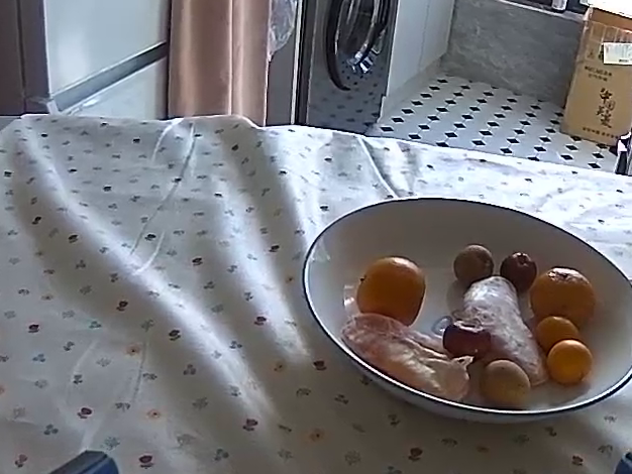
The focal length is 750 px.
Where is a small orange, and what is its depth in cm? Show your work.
Position in the image: (391, 286)
Edge pixels: (360, 279), (424, 295)
Size in the image = √((424 − 360)² + (295 − 279)²) = 66 px
Physical size ≈ 3.8 cm
Depth = focal length × physical size / size in the image = 750 × 3.8 / 66 = 43.2 cm
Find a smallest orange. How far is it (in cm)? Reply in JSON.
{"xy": [554, 328], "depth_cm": 43.8}
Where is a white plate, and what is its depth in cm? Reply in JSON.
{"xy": [425, 232], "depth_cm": 50.6}
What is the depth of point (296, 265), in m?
0.495
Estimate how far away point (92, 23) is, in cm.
109.9
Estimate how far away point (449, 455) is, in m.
0.377
